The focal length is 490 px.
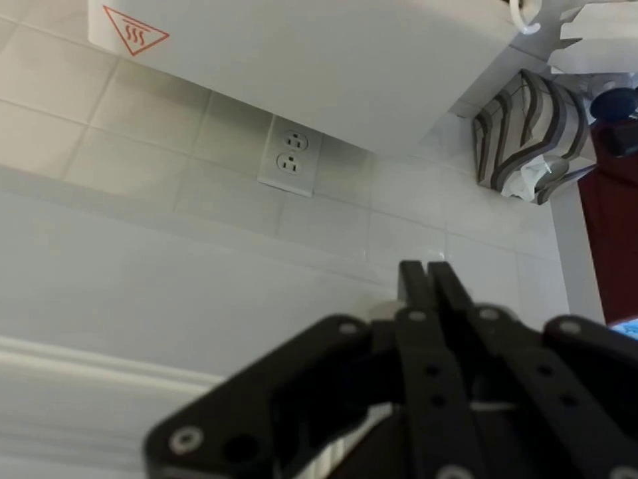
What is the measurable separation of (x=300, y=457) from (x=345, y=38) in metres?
0.405

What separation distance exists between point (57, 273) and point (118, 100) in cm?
47.8

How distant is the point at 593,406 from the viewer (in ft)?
0.279

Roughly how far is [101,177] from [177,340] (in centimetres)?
42.4

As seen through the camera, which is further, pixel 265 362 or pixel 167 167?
pixel 167 167

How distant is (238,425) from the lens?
0.089 meters

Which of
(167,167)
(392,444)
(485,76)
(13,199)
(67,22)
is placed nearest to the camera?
(392,444)

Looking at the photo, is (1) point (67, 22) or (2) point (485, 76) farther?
(2) point (485, 76)

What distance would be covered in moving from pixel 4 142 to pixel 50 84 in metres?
0.092

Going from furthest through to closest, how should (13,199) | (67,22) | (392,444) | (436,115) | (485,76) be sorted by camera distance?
(485,76)
(67,22)
(436,115)
(13,199)
(392,444)

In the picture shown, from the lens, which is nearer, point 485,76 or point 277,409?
point 277,409

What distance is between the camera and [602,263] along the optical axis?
1.404 meters

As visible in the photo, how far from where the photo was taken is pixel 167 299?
17.1cm

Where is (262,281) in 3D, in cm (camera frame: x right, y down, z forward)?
(-2.1, 1.6, 18.5)

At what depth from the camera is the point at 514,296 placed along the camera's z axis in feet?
2.121

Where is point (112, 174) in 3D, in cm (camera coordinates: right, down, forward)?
(-22.3, -7.0, 53.7)

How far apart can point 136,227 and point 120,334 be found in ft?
0.131

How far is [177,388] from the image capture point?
0.159 metres

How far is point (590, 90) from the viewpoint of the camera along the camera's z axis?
66.9cm

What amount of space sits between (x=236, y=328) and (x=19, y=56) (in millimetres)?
558

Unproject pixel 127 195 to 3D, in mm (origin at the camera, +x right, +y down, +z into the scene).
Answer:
(-205, -47, 532)

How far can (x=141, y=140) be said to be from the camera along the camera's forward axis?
0.569 metres

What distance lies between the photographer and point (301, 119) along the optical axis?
540 millimetres
